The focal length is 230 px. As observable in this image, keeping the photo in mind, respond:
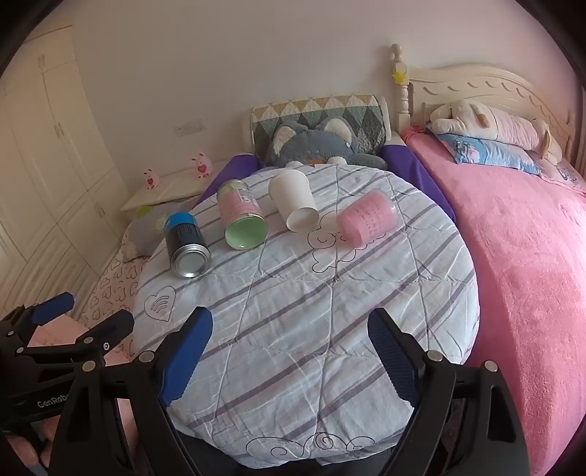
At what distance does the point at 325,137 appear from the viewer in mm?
895

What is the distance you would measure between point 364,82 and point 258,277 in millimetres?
1211

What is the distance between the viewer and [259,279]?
1.010 ft

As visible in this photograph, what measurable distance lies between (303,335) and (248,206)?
204 millimetres

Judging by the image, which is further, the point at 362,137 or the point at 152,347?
the point at 362,137

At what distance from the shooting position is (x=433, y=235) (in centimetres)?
29.5

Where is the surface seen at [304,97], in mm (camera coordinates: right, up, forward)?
(85, 852, 1046)

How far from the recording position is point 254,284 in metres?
0.302

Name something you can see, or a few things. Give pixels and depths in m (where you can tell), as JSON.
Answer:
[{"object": "pink bed", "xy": [531, 256]}, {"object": "round striped cushion", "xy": [311, 293], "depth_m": 0.275}, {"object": "pink translucent cup", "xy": [366, 216], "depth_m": 0.279}, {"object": "white cup", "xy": [293, 201], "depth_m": 0.338}]

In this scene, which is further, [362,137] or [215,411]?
[362,137]

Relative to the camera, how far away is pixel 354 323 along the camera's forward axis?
0.231 meters

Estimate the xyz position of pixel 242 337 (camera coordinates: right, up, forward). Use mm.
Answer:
(-54, -101, 248)

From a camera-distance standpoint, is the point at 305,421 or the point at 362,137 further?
the point at 362,137

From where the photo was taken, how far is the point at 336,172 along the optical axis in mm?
484

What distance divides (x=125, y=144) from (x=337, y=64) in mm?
1714

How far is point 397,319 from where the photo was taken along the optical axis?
0.221 metres

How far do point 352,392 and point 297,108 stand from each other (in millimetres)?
1183

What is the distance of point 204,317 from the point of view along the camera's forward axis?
0.345 ft
